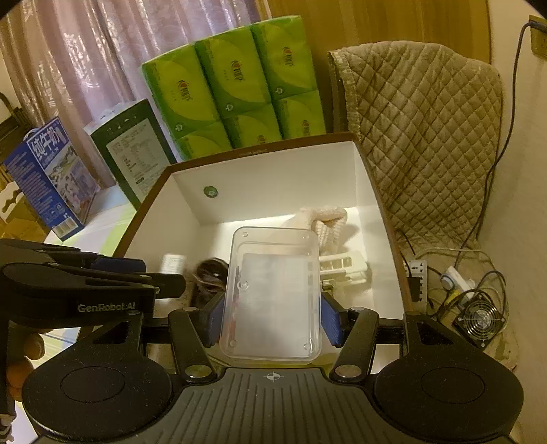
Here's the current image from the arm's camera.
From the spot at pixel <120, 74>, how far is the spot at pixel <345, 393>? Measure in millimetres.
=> Approximately 1604 mm
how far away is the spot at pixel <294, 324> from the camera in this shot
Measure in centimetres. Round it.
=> Approximately 12 cm
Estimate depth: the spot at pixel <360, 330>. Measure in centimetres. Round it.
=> Approximately 8 cm
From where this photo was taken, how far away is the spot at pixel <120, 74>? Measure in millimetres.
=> Approximately 1020 mm
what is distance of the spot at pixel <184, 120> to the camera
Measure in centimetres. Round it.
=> Approximately 34 cm
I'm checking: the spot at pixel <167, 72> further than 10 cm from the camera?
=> Yes
